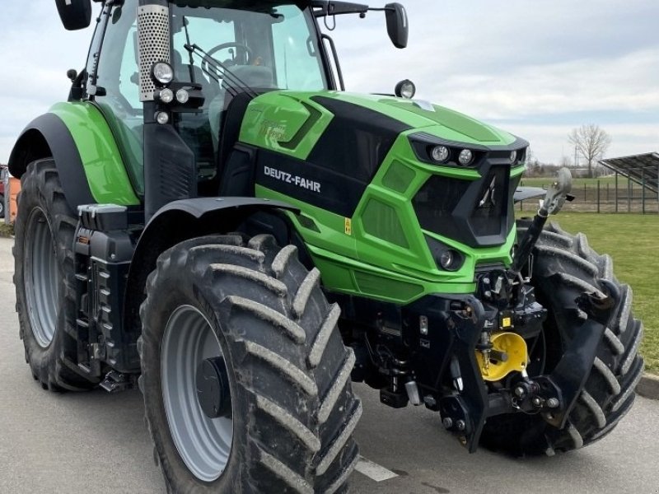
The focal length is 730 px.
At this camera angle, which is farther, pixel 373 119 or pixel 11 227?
pixel 11 227

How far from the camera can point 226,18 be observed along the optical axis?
4.48 metres

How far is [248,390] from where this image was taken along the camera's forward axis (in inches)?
113

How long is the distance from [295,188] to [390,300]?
790 mm

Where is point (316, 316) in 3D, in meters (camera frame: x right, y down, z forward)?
(-0.05, 0.29, 3.03)

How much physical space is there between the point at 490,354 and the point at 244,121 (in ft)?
6.09

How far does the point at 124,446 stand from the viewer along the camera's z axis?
4465mm

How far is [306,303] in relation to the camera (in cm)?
302

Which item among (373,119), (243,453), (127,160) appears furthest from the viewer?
(127,160)

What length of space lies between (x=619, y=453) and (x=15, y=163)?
4.84 metres

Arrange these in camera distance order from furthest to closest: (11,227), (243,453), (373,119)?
(11,227), (373,119), (243,453)

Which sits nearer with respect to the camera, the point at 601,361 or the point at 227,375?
the point at 227,375

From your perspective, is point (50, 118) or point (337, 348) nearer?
point (337, 348)

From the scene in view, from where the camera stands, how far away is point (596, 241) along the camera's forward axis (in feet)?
55.8

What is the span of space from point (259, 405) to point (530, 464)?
2.13m

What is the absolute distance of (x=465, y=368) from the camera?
325 centimetres

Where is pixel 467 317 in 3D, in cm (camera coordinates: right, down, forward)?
(60, 31, 320)

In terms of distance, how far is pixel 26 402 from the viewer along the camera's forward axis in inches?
207

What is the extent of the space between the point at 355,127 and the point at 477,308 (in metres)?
1.05

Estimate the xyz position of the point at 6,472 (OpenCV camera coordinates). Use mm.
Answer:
(-1792, 1249, 4074)

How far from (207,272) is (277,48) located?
210 centimetres

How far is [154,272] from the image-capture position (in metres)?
3.56

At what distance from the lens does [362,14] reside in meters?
5.05
